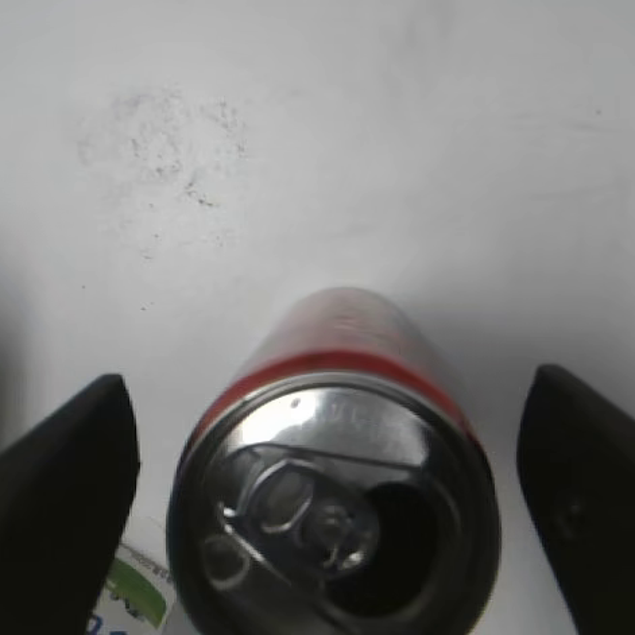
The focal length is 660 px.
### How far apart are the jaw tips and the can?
0.017 meters

